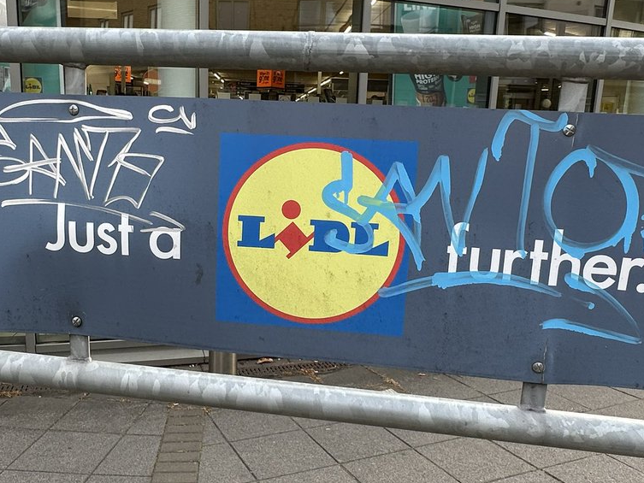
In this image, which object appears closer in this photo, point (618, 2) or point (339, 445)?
point (339, 445)

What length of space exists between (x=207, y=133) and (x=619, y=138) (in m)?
0.79

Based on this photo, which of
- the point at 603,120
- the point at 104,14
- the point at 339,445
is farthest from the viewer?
the point at 104,14

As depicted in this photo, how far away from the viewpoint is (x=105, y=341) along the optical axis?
491 cm

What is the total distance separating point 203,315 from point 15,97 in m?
0.63

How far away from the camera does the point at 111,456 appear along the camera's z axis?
132 inches

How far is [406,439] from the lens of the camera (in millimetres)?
3812

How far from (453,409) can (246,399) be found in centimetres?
42

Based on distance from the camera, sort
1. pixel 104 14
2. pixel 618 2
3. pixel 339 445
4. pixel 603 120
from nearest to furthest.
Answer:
pixel 603 120, pixel 339 445, pixel 104 14, pixel 618 2

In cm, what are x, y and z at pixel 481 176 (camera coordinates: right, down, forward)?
(30, -12, 117)

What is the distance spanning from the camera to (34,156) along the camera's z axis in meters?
1.25

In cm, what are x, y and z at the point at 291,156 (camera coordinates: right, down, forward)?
(-6, -17, 120)

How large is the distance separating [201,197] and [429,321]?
536 millimetres

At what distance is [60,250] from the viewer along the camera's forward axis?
1.28m

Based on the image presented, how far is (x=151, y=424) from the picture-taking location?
3.83m

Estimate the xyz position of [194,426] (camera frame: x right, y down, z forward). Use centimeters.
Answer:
(-85, 123, 384)

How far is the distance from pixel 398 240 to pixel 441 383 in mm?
3932

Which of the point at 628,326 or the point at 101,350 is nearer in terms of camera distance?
the point at 628,326

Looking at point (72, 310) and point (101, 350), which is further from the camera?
point (101, 350)

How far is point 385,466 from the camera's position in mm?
3444

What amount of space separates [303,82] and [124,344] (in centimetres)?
264

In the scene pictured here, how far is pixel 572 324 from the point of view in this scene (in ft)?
3.95

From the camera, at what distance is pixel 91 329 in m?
1.30
